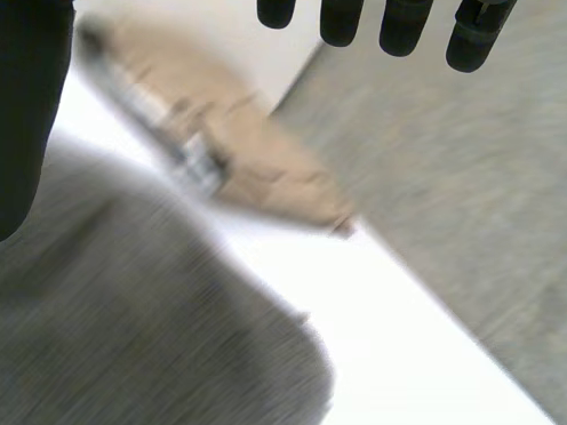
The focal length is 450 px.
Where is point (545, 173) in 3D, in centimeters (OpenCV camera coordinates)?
(35.2, -5.3, 62.2)

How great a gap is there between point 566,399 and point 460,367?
16.8 cm

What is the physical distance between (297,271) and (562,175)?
15.81 inches

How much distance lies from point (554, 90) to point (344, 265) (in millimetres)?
385

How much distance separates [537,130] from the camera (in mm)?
636

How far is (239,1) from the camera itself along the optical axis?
2.505 feet

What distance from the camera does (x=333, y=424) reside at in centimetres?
29.5

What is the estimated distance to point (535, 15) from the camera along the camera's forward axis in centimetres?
65.9

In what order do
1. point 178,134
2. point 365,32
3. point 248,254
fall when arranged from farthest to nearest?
1. point 365,32
2. point 178,134
3. point 248,254

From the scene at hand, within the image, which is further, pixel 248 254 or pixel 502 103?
pixel 502 103

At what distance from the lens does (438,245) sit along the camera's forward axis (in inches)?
27.48

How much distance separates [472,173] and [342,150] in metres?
0.237

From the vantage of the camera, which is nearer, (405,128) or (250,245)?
(250,245)

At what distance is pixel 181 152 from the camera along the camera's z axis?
489 millimetres

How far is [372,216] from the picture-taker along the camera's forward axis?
2.547 ft

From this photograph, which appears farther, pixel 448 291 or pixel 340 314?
pixel 448 291

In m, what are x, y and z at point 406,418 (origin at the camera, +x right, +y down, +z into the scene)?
(0.095, 0.160, 0.355)

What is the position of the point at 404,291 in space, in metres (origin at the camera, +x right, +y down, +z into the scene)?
(0.160, 0.106, 0.611)

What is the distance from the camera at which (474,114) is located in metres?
0.693

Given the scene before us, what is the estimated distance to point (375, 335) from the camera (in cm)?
44.0

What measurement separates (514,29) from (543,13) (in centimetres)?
3.8

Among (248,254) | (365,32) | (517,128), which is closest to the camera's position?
(248,254)

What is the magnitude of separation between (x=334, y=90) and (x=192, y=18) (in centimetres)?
29.3
